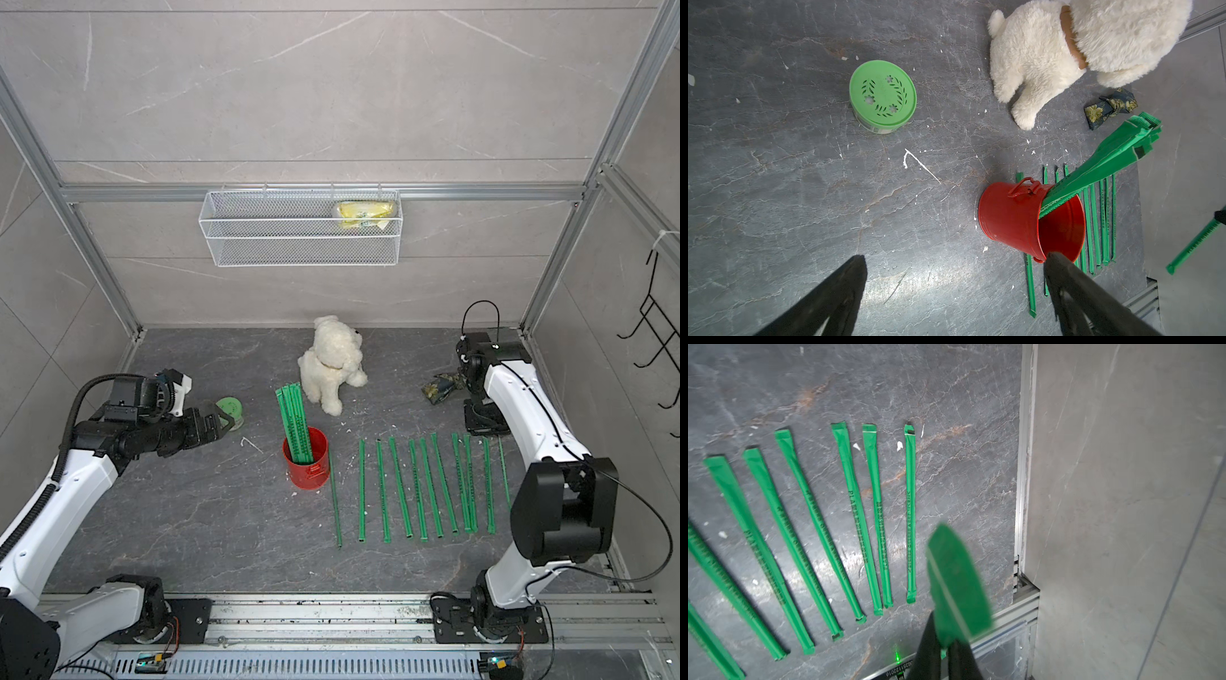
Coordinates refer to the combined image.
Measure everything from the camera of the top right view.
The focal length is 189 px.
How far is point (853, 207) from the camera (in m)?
0.221
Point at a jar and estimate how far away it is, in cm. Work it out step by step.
Pixel: (882, 95)
Edges: (853, 112), (910, 78)
Size in pixels = sqrt((910 - 853)^2 + (112 - 78)^2) = 66 px
Real size: about 7.0 cm
Distance from the camera = focal length * real size / size in pixels = 189 * 7.0 / 66 = 20.0 cm
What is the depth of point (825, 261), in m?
0.204
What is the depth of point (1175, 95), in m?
0.604
